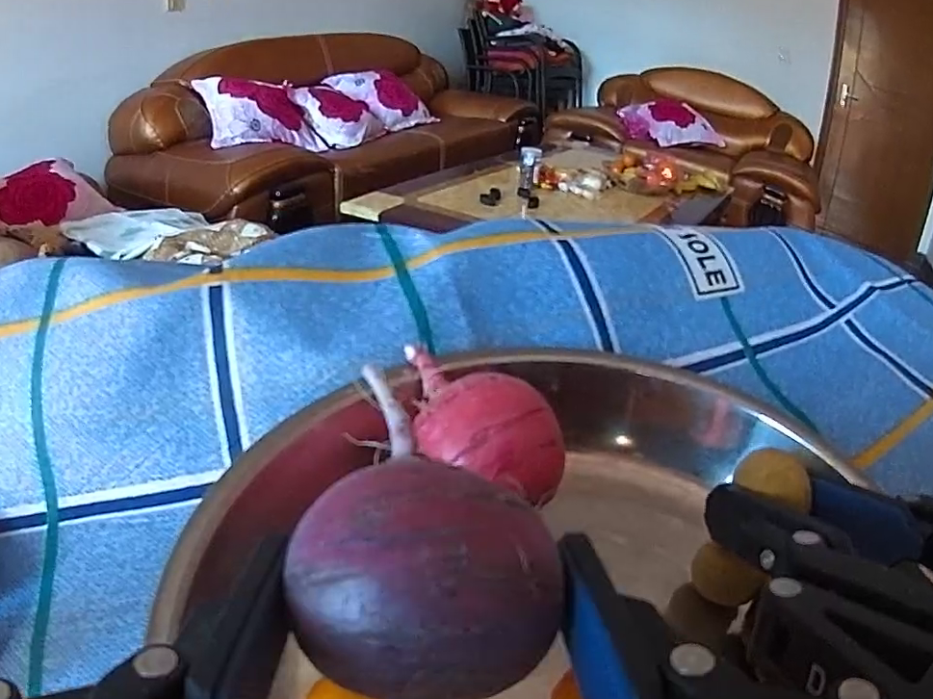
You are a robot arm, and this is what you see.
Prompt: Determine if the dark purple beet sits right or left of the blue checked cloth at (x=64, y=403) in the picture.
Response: Right

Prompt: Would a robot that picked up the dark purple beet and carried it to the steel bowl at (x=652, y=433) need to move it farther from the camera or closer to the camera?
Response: Farther

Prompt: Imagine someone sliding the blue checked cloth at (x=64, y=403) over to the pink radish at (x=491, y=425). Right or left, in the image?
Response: Right

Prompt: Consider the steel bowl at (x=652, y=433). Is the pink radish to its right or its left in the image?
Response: Left

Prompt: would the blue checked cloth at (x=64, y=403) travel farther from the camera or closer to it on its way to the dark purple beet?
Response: Closer

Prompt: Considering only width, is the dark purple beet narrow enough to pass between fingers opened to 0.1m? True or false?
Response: True

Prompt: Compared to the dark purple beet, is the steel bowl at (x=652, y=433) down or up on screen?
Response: Up

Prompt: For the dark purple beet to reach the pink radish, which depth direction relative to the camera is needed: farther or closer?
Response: Farther

